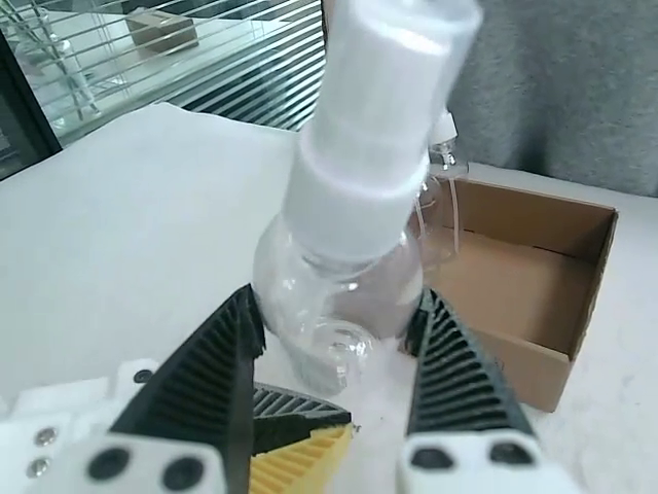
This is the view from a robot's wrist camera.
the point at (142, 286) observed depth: 16.7in.
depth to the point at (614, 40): 15.8in.
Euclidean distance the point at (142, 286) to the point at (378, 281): 14.3in.
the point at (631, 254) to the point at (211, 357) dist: 16.3in.
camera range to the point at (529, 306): 14.5in.
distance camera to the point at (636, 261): 15.6in.
